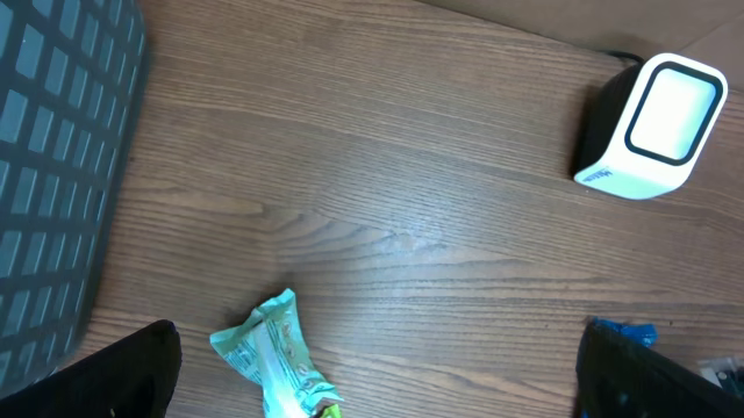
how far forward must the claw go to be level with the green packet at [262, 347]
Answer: Approximately 15.9 centimeters.
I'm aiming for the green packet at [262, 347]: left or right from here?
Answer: Left!
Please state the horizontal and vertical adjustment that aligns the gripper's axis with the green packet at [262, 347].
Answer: 9.2 centimeters left; 16.8 centimeters down.
